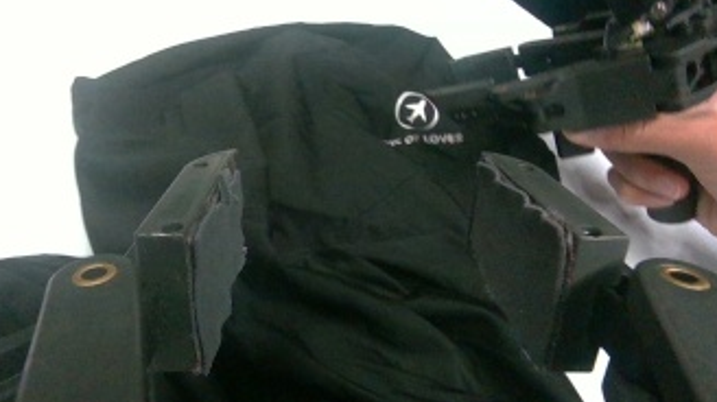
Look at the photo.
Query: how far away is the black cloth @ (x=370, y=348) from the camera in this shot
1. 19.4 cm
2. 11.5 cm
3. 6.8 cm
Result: 1
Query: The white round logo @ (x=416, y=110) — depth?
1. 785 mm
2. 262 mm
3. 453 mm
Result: 2
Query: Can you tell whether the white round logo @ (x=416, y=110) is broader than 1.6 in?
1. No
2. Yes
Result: 1
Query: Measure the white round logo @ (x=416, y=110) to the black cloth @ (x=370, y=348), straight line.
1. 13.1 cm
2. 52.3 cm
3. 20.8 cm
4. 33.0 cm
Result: 1
